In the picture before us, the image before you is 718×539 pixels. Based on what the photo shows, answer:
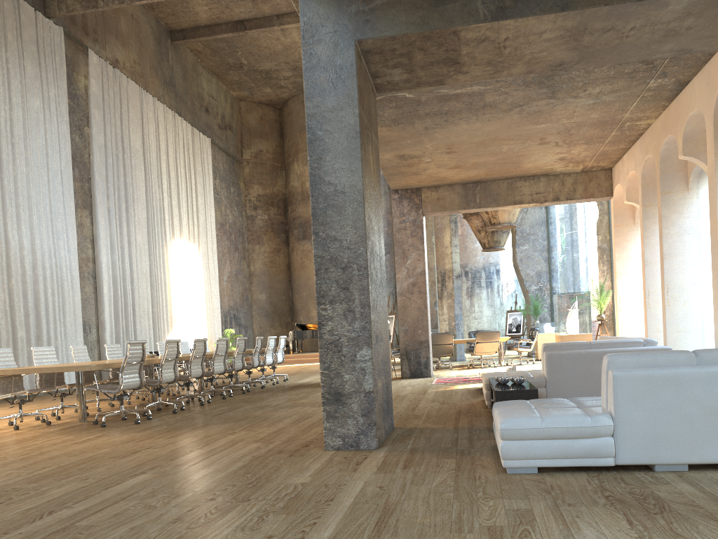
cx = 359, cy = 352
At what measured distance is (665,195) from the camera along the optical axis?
9.03 meters

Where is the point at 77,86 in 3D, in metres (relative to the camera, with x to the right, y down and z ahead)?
(-7.10, -6.70, 15.53)

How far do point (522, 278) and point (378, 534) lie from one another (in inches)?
653

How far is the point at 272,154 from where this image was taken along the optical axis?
91.7 ft

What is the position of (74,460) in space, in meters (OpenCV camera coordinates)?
(-2.41, 0.91, 5.22)

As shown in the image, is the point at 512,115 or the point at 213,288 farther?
the point at 213,288

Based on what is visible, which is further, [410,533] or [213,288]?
[213,288]

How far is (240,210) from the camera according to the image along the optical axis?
87.1ft

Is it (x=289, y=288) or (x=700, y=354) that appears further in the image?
(x=289, y=288)

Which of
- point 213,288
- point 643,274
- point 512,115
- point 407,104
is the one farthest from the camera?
point 213,288

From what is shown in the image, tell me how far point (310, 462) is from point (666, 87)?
22.2ft

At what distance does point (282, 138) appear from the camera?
28.5 meters

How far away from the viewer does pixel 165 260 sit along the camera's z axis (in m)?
19.2

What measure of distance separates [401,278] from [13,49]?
9596 mm

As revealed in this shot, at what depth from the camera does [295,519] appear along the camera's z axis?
3152 mm

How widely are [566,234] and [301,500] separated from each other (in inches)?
1765

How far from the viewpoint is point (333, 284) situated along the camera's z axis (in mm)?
4992

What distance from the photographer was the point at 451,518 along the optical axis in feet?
9.94

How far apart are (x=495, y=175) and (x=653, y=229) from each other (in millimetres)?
3178

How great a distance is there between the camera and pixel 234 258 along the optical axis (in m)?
25.6

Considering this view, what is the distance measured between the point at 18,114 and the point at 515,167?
10.4 m

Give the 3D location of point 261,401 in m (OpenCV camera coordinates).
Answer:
(-1.52, 0.75, 9.57)

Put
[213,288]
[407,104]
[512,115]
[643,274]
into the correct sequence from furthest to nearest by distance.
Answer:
[213,288] → [643,274] → [512,115] → [407,104]
